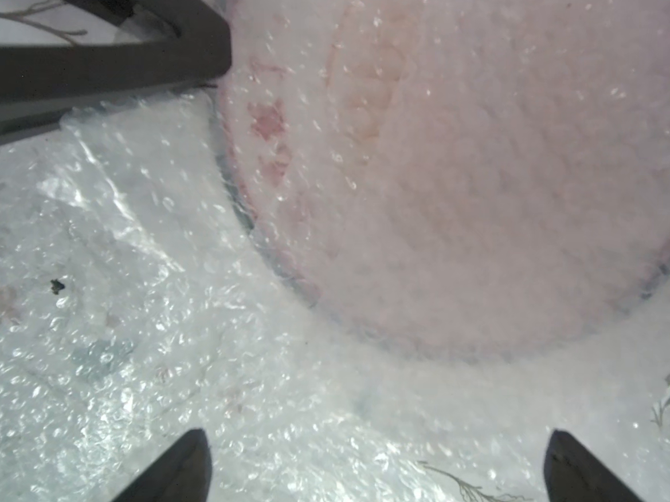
How far ahead of the fingertips, along the approach axis, is the bubble wrap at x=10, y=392 in inches? Number only. Answer: 2.4
What is the lateral distance, with direction, from the gripper tips to the bubble wrap in inches? Answer: left by 6.5
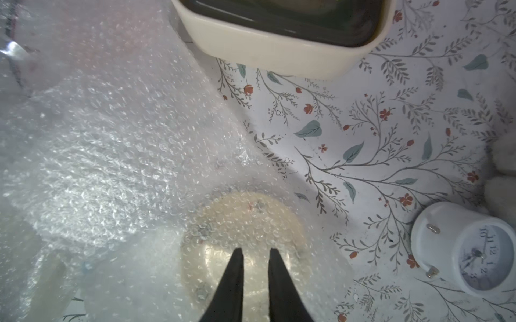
How far ahead of the fingertips, along the approach axis, is the bubble wrap sheet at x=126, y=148 in inches? Number only. Answer: 4.3
What is the lateral distance, with direction, from the gripper tips to the bubble wrap sheet in inches? Answer: left by 5.4
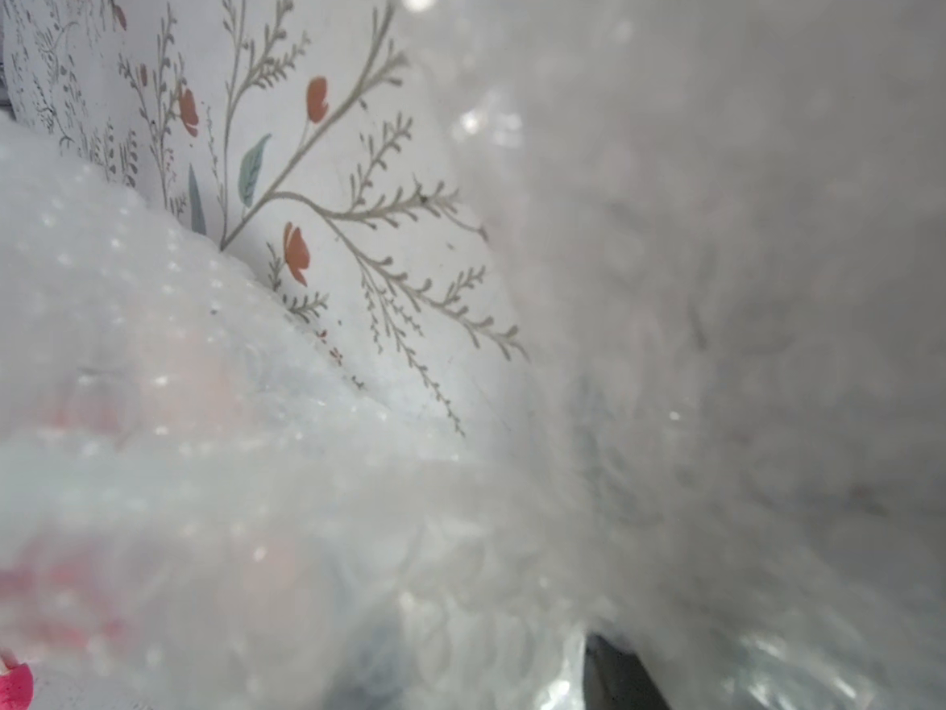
What is the lateral distance, with direction, from the gripper tips to the bubble wrap at x=864, y=123 in inches? Answer: right by 1.5
